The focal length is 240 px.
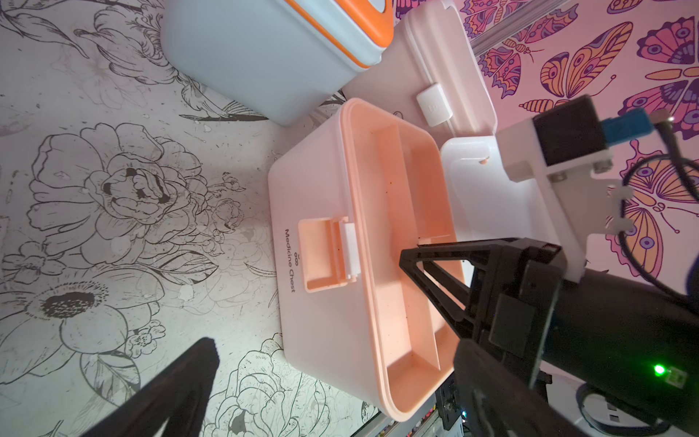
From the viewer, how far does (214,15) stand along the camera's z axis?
0.577 ft

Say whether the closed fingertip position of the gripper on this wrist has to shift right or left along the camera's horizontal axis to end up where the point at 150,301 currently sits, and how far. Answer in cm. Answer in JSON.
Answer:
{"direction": "left", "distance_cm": 14.1}

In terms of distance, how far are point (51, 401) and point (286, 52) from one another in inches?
10.53

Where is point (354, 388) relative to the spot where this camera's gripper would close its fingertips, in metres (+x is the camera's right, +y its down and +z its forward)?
(0.012, 0.062, 0.074)

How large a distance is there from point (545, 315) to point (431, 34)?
30.3 cm

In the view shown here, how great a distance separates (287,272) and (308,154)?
0.107 m

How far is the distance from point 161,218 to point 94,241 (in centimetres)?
4.2

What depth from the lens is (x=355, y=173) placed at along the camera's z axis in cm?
17.2

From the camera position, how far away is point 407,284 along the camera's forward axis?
223mm

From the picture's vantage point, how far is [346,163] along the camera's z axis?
0.174 m

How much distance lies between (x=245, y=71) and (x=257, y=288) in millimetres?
191

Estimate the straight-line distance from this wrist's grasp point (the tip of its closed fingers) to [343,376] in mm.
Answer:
101

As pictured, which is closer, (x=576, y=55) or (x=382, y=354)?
(x=382, y=354)

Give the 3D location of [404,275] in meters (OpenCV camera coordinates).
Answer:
(0.061, 0.052, 0.225)

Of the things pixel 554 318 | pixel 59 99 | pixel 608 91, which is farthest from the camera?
pixel 608 91

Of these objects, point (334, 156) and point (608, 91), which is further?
point (608, 91)

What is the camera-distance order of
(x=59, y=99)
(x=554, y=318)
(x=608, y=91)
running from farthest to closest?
(x=608, y=91) → (x=59, y=99) → (x=554, y=318)

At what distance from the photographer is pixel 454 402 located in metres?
0.414

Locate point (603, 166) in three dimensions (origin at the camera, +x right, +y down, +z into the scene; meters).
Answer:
(0.139, -0.024, 0.127)

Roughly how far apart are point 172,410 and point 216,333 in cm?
16.3

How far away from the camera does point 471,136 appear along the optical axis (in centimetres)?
32.7

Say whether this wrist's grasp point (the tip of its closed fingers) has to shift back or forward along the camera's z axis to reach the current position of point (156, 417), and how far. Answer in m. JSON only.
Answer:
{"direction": "back", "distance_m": 0.036}

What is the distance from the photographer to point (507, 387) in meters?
0.072

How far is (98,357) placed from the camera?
0.161m

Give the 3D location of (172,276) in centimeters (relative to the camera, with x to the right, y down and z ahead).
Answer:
(-13.3, 4.7, 19.7)

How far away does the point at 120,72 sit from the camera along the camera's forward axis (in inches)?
7.86

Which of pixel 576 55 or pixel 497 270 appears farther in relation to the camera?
pixel 576 55
